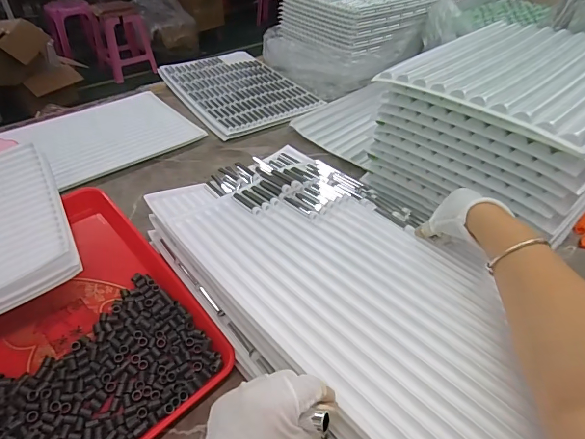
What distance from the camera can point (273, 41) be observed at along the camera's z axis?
51.77 inches

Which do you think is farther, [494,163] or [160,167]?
[160,167]

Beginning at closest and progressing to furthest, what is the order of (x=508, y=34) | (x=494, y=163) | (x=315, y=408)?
(x=315, y=408)
(x=494, y=163)
(x=508, y=34)

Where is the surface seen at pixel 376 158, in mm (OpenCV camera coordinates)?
(155, -113, 732)

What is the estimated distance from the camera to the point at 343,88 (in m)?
1.188

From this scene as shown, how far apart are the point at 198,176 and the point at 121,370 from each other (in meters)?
0.492

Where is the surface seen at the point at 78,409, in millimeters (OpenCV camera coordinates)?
(-261, 230, 454)

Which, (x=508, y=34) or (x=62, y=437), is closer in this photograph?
(x=62, y=437)

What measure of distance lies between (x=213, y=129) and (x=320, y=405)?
812 mm

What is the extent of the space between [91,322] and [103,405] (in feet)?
0.382

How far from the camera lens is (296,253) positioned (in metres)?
0.513

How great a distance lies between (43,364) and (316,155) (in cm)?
69.3

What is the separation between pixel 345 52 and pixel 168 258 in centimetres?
84.7

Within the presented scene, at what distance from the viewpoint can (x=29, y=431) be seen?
0.429 m

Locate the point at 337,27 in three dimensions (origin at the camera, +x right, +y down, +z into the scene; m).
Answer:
(0.128, -0.558, 1.133)

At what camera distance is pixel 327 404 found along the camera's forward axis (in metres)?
0.339

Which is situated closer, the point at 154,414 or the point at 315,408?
the point at 315,408

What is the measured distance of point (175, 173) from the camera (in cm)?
88.9

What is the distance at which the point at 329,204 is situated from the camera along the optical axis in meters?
0.580

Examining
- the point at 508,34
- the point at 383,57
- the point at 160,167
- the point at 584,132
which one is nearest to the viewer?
the point at 584,132

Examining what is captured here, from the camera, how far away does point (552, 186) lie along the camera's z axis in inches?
20.89

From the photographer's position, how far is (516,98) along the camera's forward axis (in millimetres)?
538

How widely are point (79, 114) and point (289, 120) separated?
59.5cm
